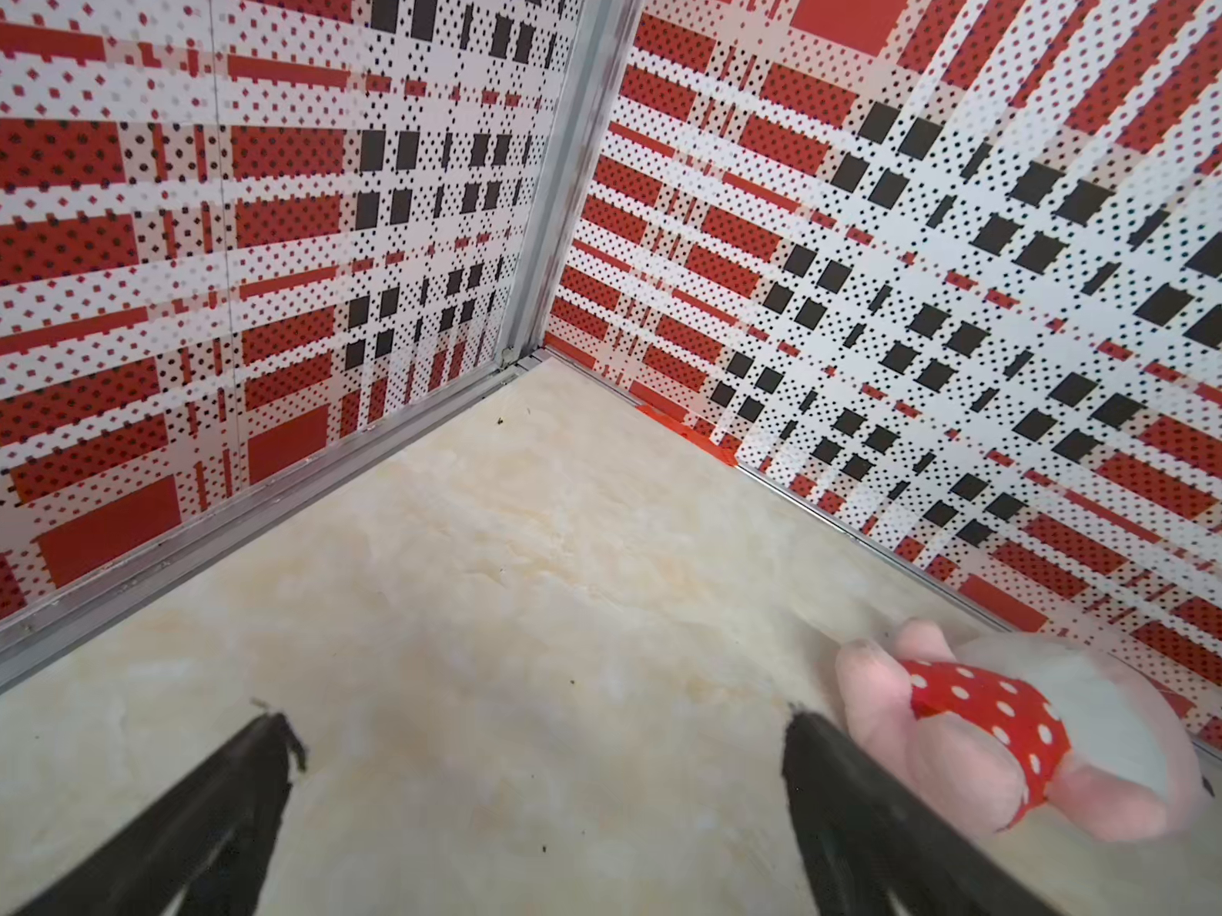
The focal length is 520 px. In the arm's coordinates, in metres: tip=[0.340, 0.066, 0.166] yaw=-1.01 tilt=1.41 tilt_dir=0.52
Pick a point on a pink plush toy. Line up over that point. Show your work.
Pink plush toy: at (1011, 725)
Where the gripper would land: below the image
Gap right in the image ≈ 0.280 m
Gap up in the image ≈ 0.089 m
Image right, in the arm's axes = (cos(yaw), sin(yaw)) = (cos(-1.01), sin(-1.01)) = (0.532, -0.847)
Image up, in the arm's axes = (-sin(yaw), cos(yaw)) = (0.847, 0.532)
Move = gap right × image right + gap up × image up = 0.280 × (0.532, -0.847) + 0.089 × (0.847, 0.532) = (0.224, -0.190) m
Target = tip + move = (0.340, 0.066) + (0.224, -0.190) = (0.564, -0.124) m
Length of the move = √(0.224² + (-0.190)²) = 0.294 m
Lined up before moving (within 0.02 m)? 0.294 ≥ 0.02, so no
